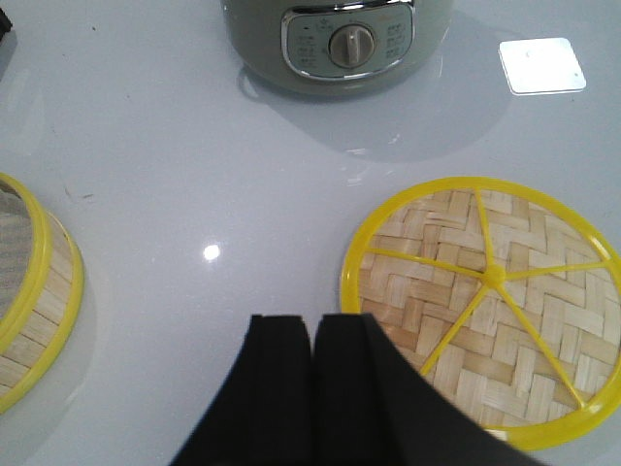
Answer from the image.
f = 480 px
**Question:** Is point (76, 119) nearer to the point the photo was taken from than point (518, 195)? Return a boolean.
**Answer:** false

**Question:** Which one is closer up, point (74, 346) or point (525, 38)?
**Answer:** point (74, 346)

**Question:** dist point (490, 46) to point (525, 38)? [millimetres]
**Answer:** 41 millimetres

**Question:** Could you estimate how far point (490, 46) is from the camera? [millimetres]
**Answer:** 544 millimetres

